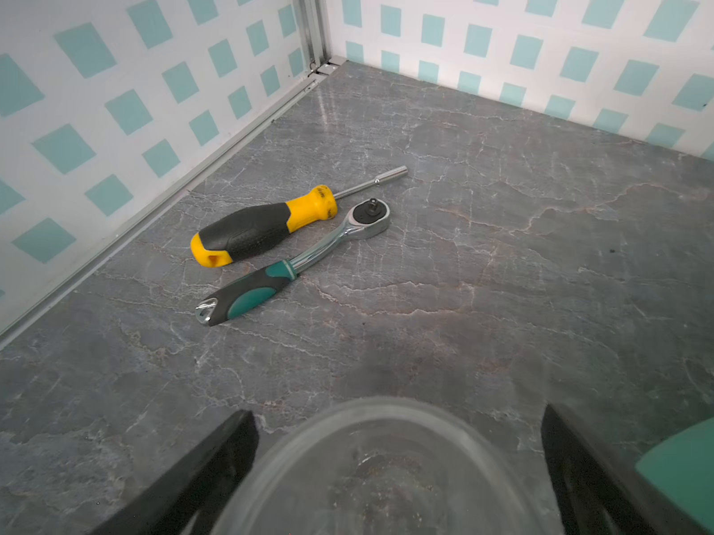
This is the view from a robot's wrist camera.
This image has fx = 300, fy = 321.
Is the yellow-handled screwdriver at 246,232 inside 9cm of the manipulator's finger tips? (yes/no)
No.
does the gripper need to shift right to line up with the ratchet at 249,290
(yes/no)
No.
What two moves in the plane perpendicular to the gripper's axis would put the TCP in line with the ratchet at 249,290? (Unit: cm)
9.8cm to the left and 2.1cm down.
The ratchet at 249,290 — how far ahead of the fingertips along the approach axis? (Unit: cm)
10.9cm.
